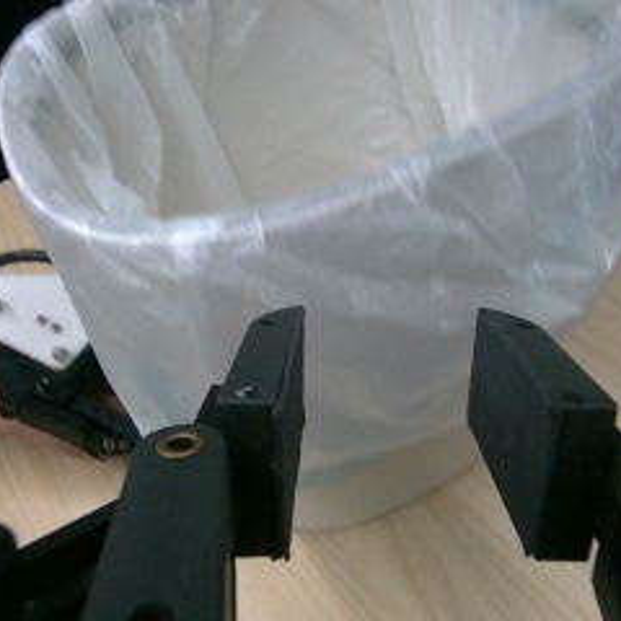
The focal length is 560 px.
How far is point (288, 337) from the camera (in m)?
0.091
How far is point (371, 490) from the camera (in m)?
0.297
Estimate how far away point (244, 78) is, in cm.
28.5
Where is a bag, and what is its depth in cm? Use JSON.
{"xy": [456, 153], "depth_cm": 13.6}
